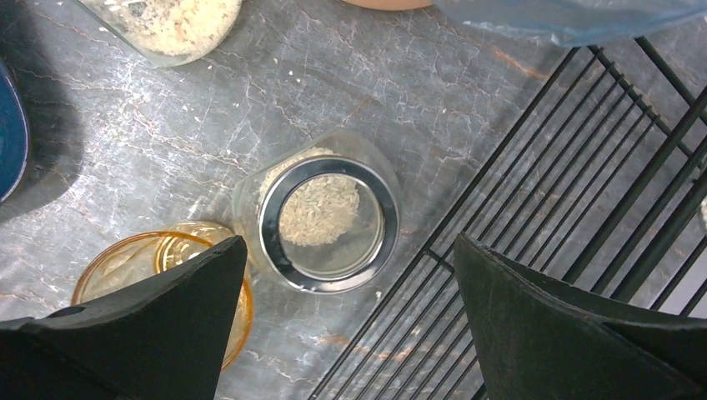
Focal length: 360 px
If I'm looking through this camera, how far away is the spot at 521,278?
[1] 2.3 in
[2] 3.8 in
2

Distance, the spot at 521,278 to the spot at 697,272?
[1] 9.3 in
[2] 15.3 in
2

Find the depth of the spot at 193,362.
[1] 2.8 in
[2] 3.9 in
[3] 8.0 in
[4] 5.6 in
2

